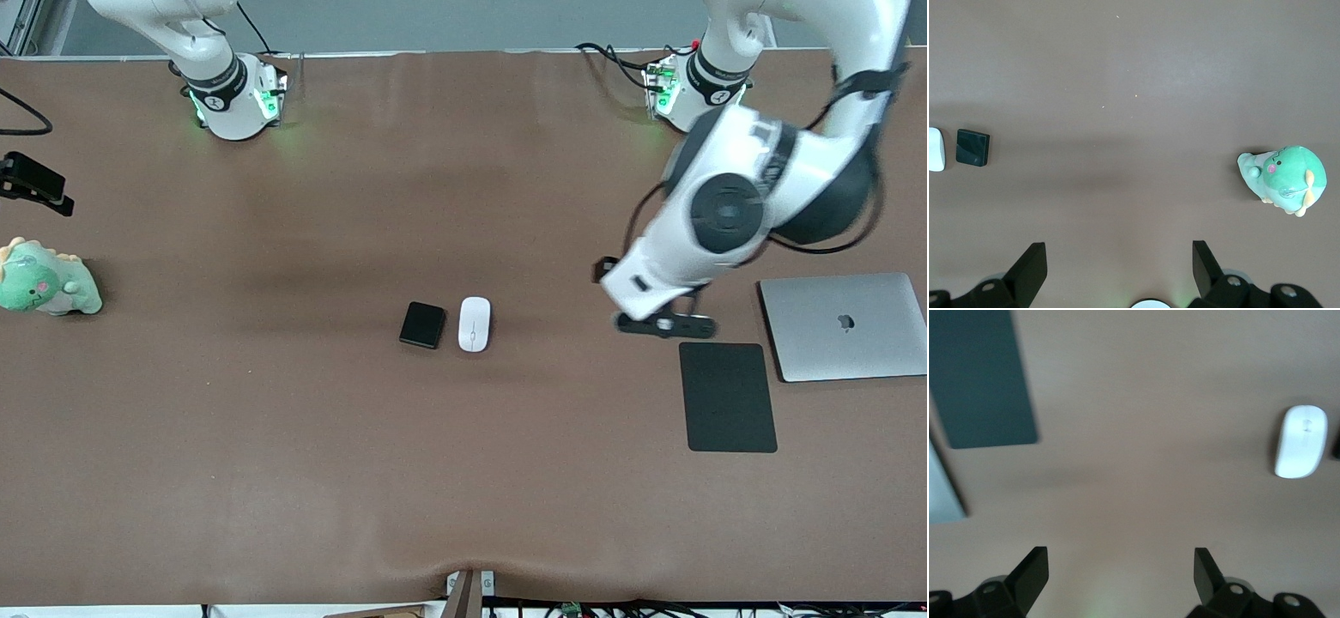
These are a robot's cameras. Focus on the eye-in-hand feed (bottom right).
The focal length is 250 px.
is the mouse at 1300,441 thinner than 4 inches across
Yes
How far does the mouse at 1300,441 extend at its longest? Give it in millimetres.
108 millimetres.
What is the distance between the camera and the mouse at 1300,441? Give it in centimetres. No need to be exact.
The camera is 35 centimetres from the mouse at 1300,441.
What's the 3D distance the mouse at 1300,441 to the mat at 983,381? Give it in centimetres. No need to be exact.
I get 47 centimetres.
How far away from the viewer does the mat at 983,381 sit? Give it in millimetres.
Approximately 373 millimetres.
